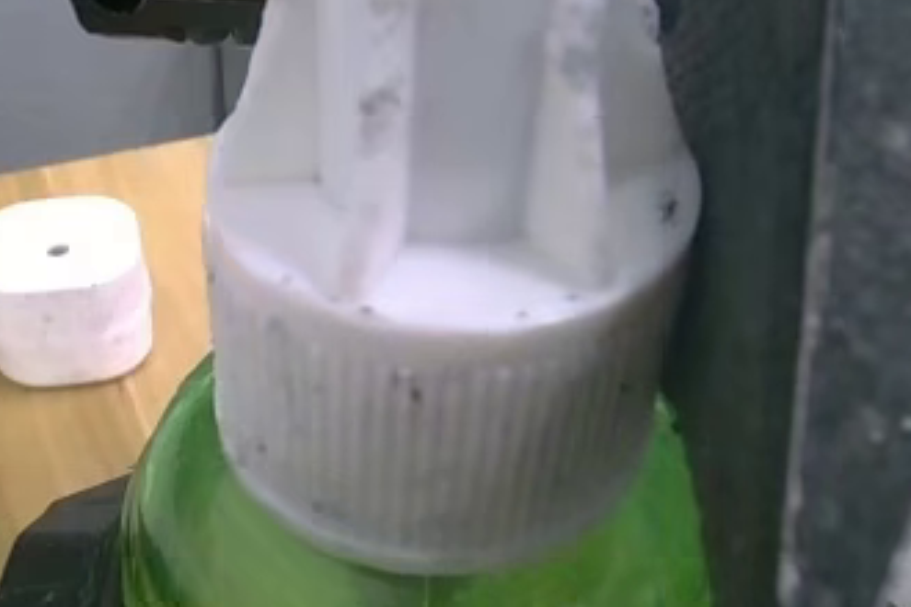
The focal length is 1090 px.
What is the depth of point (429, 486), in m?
0.05
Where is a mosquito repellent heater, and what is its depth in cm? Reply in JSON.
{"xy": [48, 293], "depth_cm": 35.2}
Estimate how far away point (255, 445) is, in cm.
5.8
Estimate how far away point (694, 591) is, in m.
0.07
